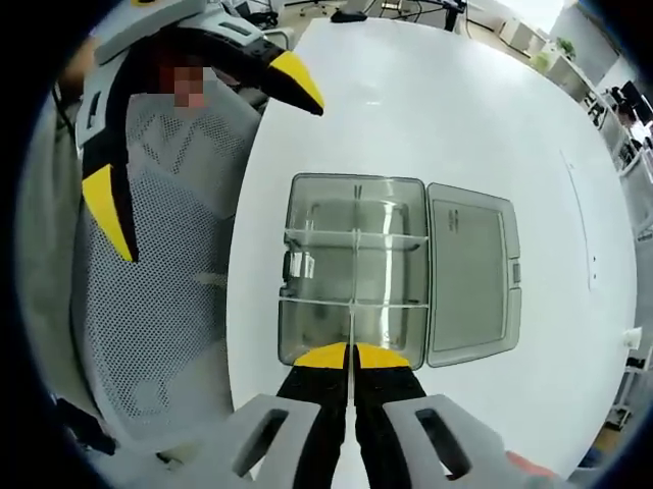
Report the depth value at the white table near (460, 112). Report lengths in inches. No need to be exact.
10in
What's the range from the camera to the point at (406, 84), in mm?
262mm
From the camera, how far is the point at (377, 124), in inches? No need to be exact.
10in
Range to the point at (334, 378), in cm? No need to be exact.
7cm
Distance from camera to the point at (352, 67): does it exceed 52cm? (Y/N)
N
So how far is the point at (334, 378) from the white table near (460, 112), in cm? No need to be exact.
37cm
